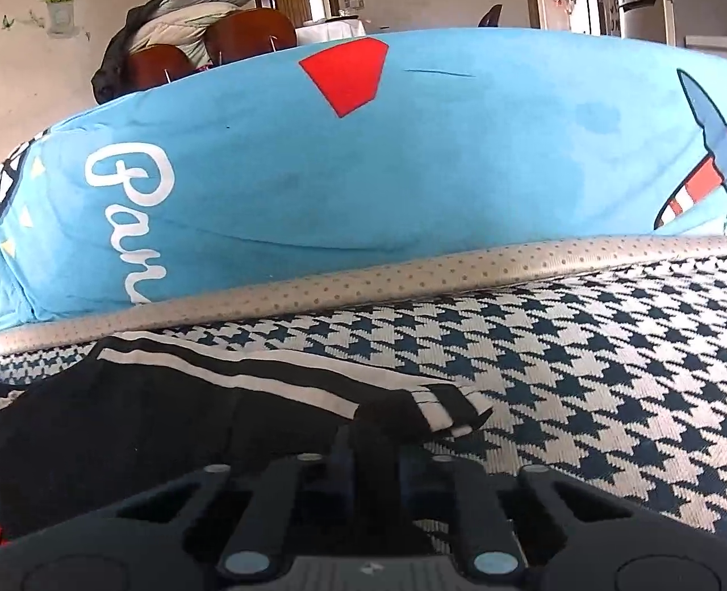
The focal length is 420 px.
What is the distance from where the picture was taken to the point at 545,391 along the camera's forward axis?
174mm

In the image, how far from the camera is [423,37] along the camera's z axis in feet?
0.826

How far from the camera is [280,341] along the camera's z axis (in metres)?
0.237

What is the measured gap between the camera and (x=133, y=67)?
1.275 meters

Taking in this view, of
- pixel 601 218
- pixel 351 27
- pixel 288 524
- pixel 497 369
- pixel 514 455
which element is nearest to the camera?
pixel 288 524

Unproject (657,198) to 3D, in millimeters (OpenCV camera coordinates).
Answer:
(218, -79, 256)

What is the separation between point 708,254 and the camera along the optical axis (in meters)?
0.233

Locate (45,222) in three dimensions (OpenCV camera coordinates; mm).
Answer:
(-272, -71, 286)

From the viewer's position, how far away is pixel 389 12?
10.053 feet

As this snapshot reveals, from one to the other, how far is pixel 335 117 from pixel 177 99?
11.9 cm

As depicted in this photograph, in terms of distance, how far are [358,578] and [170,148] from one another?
0.299 meters

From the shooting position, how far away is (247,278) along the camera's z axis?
28.9 cm

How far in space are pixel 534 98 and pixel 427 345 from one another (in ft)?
0.609

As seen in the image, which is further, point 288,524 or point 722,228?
point 722,228

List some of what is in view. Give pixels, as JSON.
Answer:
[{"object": "striped sleeve", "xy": [425, 407]}]

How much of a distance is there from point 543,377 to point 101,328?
0.301 meters

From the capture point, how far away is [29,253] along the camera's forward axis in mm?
292

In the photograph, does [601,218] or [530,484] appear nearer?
[530,484]
